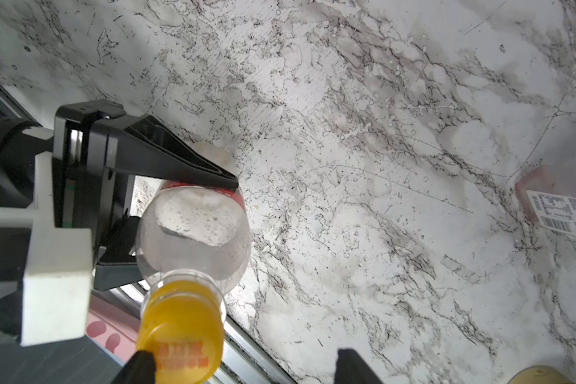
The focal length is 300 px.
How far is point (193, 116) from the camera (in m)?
0.315
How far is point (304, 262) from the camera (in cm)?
35.1
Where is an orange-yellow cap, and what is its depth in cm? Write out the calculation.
Pixel: (181, 333)
Edges: (139, 329), (223, 338)
Apparent size = √((223 − 139)² + (338 − 329)²) = 84 px
Actual size ≈ 2.8 cm
Distance from the camera = focal length × actual size ÷ apparent size = 300 × 2.8 ÷ 84 = 10.0 cm
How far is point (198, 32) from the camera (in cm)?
30.2
